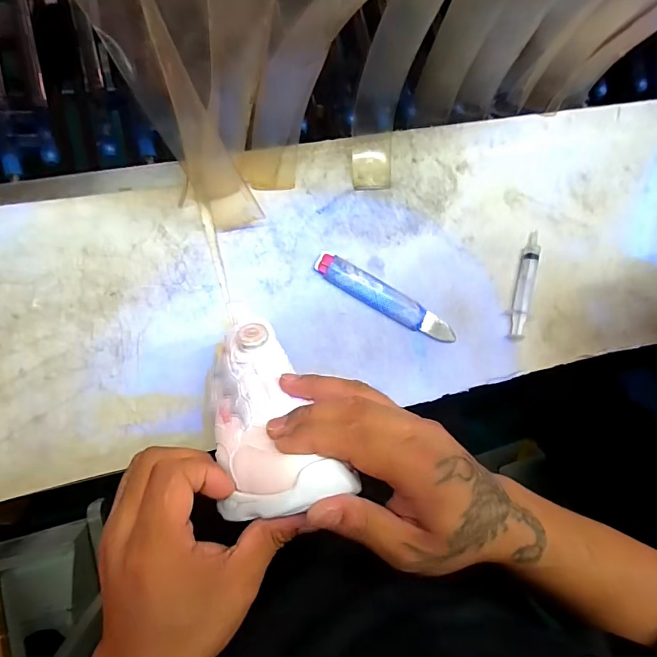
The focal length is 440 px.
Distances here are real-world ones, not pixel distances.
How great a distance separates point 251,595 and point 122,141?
0.480m

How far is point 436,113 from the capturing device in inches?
20.37

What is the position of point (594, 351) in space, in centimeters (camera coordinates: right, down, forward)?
(30.1, 2.7, 51.3)

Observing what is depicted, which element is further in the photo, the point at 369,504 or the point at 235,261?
the point at 235,261

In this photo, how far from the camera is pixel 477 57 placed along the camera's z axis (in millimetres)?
445

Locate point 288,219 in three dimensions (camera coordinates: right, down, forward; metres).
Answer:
(-0.043, -0.113, 0.469)

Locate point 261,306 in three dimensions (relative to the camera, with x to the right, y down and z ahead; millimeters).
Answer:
(-69, -22, 455)

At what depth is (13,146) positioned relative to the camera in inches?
18.83

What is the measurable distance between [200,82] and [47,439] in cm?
33.7

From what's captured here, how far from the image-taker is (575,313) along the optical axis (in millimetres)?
510

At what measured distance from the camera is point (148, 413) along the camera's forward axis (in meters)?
0.421

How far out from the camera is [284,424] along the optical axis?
0.266 meters

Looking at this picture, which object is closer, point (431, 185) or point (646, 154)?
point (431, 185)

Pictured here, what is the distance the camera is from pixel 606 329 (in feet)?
1.718

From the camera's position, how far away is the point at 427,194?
506 millimetres

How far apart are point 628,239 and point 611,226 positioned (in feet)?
0.085

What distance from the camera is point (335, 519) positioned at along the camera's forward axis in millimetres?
239

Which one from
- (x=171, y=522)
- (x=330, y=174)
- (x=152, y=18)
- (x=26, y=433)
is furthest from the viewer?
(x=330, y=174)

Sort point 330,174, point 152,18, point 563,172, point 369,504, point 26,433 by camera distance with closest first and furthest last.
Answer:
point 369,504 < point 152,18 < point 26,433 < point 330,174 < point 563,172

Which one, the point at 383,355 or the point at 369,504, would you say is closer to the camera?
the point at 369,504

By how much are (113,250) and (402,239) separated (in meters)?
0.296

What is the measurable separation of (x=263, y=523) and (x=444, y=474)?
108mm

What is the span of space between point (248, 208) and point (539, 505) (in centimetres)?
37.1
